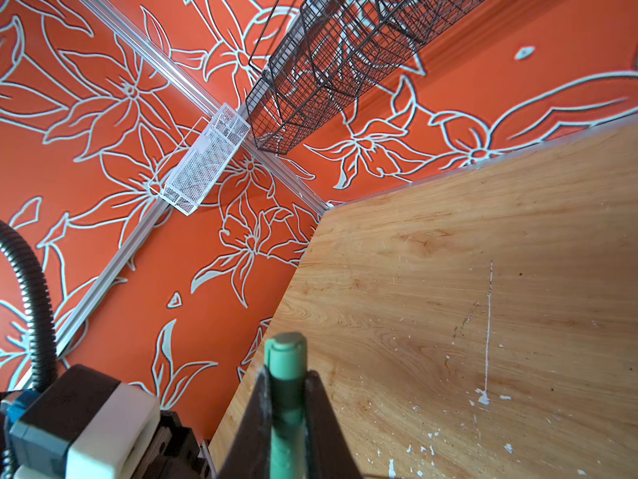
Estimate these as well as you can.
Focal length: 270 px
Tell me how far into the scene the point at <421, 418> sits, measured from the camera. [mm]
364 mm

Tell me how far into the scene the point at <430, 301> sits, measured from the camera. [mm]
447 mm

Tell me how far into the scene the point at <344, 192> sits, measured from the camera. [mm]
849 mm

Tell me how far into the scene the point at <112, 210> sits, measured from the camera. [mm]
612 mm

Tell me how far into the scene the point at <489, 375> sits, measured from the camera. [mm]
339 mm

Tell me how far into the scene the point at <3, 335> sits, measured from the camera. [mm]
487 mm

